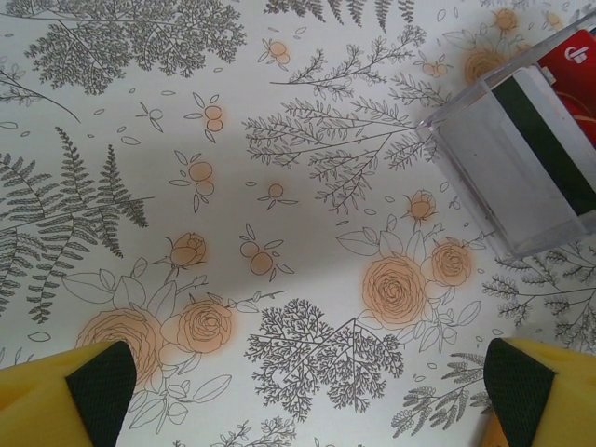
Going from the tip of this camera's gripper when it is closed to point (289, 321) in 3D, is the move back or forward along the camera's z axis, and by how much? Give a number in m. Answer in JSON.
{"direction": "forward", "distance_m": 0.099}

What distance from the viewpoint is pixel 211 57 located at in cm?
21.9

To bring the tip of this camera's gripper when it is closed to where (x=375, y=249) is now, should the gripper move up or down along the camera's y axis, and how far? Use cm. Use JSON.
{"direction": "up", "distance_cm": 2.0}

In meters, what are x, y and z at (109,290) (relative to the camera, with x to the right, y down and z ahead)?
(-0.095, 0.033, 0.179)

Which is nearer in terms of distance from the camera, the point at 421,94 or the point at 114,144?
the point at 114,144

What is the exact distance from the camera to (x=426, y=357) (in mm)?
204

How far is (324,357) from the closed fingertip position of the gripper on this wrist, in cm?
10.6

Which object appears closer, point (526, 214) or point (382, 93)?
point (526, 214)

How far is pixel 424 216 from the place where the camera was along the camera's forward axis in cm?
22.3

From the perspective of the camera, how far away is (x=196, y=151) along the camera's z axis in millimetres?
204

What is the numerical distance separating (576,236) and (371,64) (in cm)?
16.0

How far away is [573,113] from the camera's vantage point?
8.00 inches

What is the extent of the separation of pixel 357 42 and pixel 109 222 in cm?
19.1

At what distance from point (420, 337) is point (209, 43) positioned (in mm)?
215

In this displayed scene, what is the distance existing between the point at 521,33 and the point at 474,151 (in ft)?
0.436

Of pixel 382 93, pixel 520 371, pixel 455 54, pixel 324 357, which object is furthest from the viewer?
pixel 455 54

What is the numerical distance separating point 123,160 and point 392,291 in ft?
0.545

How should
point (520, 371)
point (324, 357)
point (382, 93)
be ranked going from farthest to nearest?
point (382, 93) → point (324, 357) → point (520, 371)

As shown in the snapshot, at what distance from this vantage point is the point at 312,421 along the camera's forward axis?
0.605ft

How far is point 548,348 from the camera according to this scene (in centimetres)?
8.0

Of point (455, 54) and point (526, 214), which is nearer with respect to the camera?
point (526, 214)

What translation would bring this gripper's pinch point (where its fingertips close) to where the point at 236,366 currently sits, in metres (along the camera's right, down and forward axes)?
(-0.035, 0.038, 0.089)

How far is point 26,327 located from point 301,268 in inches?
5.32

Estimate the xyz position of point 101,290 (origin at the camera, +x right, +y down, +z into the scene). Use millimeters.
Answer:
(-99, 33, 179)

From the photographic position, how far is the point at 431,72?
0.819 ft

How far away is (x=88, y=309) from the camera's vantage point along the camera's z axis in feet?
0.575

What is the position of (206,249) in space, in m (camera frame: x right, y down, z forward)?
(-0.050, 0.013, 0.193)
